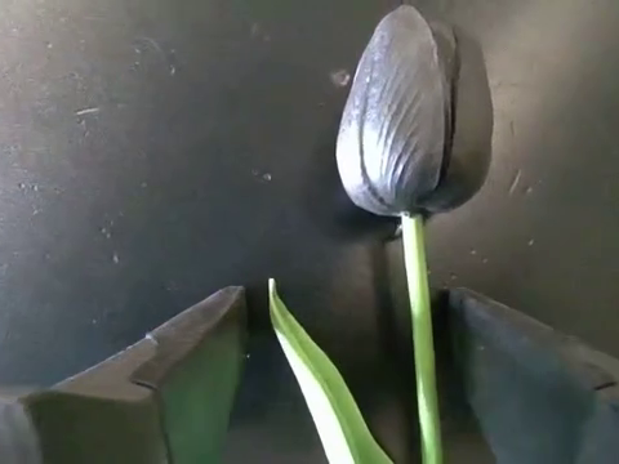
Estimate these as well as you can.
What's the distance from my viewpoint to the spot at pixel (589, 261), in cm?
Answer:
Somewhere near 9.6 cm.
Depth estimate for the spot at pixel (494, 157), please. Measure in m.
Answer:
0.099 m or so.
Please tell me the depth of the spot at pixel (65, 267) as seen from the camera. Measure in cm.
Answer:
Maybe 9.9 cm.
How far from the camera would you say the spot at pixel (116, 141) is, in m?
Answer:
Its depth is about 0.100 m.
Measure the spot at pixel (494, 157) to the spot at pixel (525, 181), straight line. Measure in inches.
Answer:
Best guess: 0.4 in.
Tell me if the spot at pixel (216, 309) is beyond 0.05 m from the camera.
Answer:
Yes.
